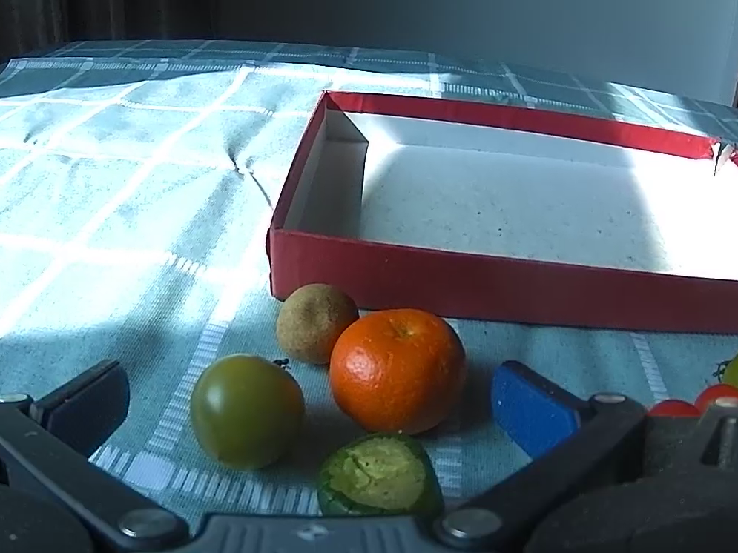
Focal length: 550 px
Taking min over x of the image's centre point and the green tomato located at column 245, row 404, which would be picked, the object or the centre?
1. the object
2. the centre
1
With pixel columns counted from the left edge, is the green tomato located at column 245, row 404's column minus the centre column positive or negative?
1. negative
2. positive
1
